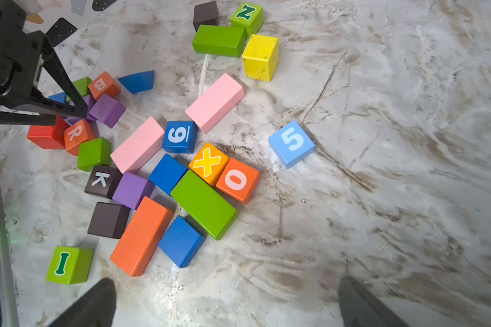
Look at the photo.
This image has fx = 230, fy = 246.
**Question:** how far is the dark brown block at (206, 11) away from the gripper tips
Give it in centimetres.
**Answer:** 29.9 centimetres

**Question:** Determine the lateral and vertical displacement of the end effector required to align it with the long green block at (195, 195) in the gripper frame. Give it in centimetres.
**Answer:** left 3.1 centimetres, down 3.1 centimetres

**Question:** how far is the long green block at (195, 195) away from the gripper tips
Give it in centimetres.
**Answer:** 11.6 centimetres

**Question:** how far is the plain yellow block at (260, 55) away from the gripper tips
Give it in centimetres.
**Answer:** 19.8 centimetres

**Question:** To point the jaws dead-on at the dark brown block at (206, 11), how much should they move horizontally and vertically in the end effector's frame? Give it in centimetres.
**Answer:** left 3.0 centimetres, up 11.5 centimetres

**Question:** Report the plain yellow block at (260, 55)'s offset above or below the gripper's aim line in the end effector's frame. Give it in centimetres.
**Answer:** up 7.3 centimetres

